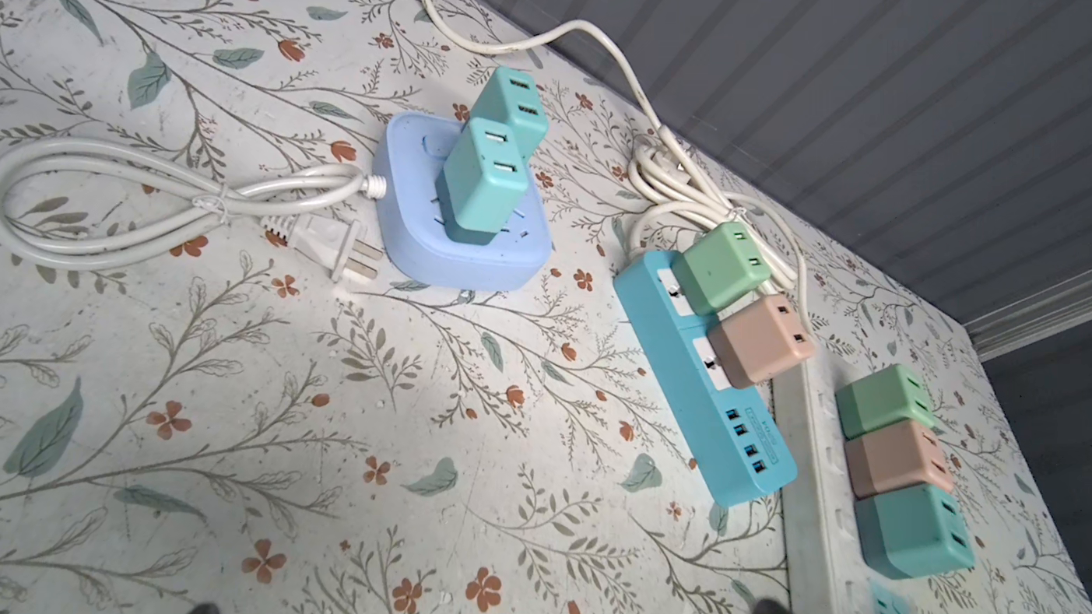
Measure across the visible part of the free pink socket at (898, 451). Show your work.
Actual size ≈ 4.0 cm
Edges: (897, 422), (900, 488)
Size in the image = √((900 - 897)² + (488 - 422)²) = 66 px
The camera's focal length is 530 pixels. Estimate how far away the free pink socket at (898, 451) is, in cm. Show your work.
Distance = focal length · actual size / size in the image = 530 · 4.0 / 66 = 32.1 cm
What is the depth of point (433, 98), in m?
0.37
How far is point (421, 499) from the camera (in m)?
0.24
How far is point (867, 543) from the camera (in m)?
0.32
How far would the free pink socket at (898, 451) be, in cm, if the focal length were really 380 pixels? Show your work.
Distance = focal length · actual size / size in the image = 380 · 4.0 / 66 = 23.0 cm
